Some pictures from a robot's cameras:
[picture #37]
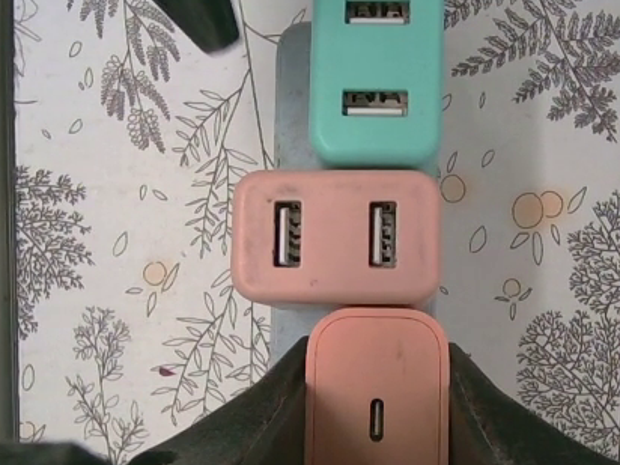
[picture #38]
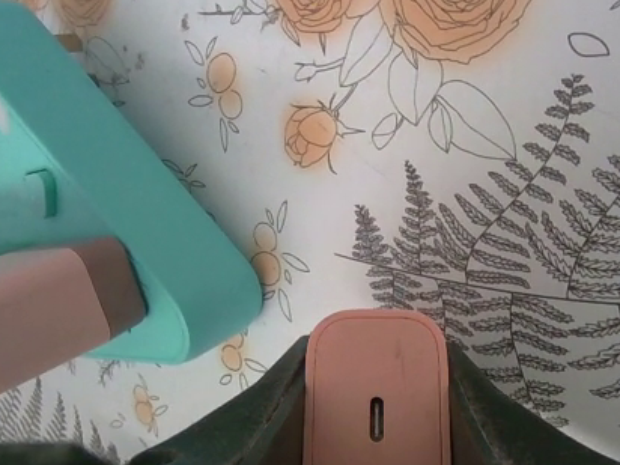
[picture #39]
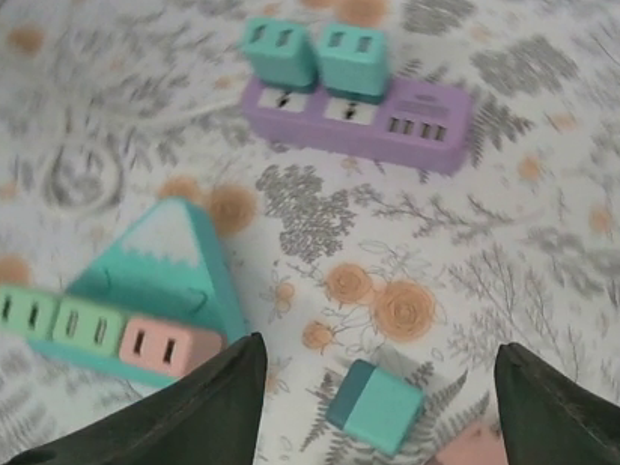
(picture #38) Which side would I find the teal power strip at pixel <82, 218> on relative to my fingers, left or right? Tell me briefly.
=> Left.
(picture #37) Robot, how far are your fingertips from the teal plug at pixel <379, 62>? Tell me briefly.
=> approx 7.0 centimetres
